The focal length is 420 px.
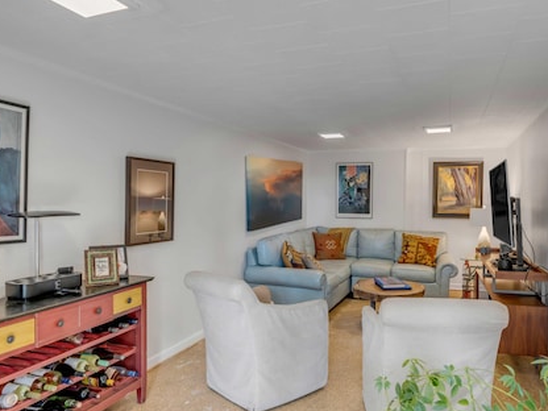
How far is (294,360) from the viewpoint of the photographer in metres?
2.86

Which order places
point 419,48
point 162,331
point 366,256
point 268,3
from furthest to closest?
point 366,256 → point 162,331 → point 419,48 → point 268,3

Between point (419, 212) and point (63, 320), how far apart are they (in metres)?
5.43

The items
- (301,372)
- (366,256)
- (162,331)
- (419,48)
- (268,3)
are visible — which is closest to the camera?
(268,3)

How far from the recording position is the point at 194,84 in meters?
3.01

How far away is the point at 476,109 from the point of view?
3.67m

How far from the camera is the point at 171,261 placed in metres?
3.71

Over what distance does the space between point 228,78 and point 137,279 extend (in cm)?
149

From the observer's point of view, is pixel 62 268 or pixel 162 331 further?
pixel 162 331

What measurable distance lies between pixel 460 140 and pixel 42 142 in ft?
15.8

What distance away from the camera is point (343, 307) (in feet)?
17.4

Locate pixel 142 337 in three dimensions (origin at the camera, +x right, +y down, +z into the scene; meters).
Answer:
(-0.88, 0.90, 2.87)

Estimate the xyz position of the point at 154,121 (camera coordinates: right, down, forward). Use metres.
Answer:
(-0.99, -0.70, 3.55)

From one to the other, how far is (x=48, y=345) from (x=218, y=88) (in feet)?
6.52

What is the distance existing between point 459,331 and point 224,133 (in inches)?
126

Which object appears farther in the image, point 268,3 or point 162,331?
point 162,331

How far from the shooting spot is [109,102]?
3142 millimetres

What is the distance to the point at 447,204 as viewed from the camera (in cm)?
629

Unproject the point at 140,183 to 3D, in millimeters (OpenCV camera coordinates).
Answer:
(-1052, -171, 3354)

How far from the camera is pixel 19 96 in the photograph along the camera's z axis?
2.52 meters

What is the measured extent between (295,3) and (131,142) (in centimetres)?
200

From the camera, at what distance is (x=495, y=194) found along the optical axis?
3.93 metres

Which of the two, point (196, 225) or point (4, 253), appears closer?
point (4, 253)
